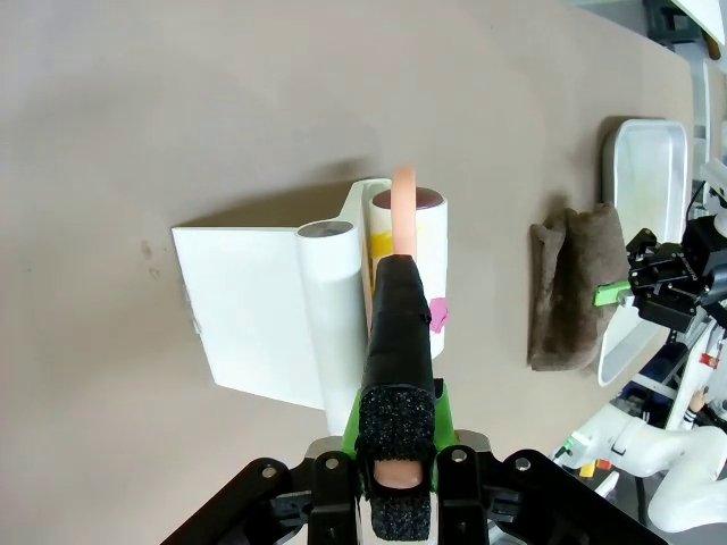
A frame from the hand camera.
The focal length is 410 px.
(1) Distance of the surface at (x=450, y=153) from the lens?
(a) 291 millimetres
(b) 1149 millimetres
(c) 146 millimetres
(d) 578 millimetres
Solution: (a) 291 millimetres
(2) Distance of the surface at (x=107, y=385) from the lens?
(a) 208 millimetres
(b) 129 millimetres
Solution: (a) 208 millimetres
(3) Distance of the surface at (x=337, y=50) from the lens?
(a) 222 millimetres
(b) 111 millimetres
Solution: (a) 222 millimetres
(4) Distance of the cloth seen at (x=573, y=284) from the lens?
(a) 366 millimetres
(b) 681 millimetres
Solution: (a) 366 millimetres
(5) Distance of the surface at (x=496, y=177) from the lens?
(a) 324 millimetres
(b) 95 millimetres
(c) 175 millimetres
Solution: (a) 324 millimetres
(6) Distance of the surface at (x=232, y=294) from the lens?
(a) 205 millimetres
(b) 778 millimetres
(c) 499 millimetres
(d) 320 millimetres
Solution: (a) 205 millimetres
